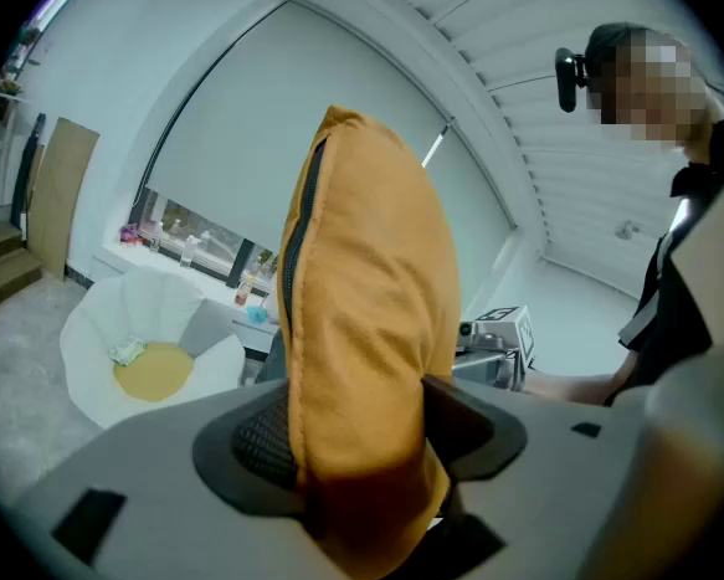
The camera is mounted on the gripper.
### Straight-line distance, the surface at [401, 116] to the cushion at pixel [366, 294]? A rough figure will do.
1.8 metres

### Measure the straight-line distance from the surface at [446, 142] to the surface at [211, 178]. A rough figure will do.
1.9 metres

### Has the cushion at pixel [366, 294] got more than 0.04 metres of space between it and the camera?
Yes

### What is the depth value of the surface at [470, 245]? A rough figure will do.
1.9 metres

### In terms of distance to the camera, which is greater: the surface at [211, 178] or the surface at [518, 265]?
The surface at [518, 265]

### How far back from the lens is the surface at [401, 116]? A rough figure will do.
1.1 metres

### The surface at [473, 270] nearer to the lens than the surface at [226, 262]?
No

